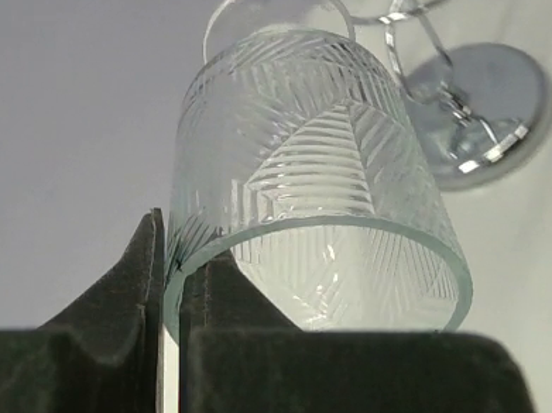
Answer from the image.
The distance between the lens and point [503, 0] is 55.7 cm.
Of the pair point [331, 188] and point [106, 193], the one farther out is point [106, 193].
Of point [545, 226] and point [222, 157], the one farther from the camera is point [545, 226].
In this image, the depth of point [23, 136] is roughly 48.5 cm.
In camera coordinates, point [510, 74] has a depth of 49.0 cm.
